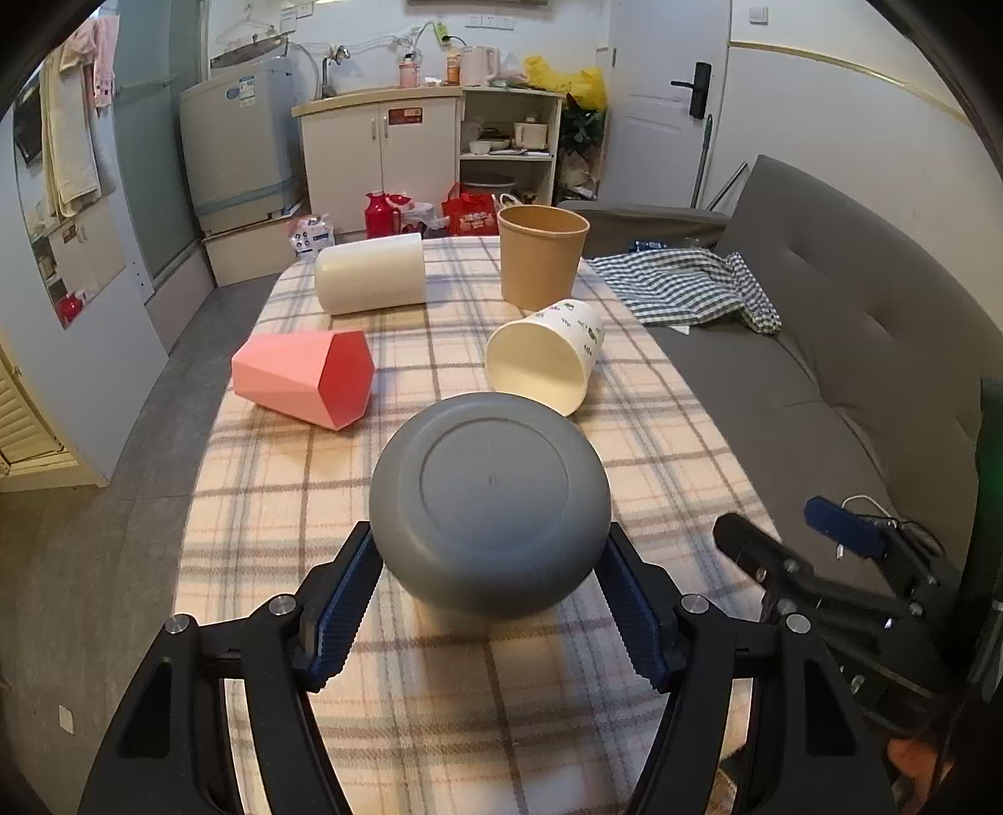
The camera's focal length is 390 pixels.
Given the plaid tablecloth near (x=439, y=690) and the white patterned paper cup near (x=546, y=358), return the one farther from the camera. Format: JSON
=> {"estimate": "white patterned paper cup"}
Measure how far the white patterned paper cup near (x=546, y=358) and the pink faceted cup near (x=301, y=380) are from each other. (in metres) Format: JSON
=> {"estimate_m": 0.153}
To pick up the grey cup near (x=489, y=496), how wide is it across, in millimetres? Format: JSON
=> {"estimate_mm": 68}
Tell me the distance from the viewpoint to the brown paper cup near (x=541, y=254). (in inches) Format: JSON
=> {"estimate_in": 12.4}
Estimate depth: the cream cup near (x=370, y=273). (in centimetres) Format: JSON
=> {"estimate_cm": 31.2}
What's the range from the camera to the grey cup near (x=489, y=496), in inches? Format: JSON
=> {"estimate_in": 3.9}
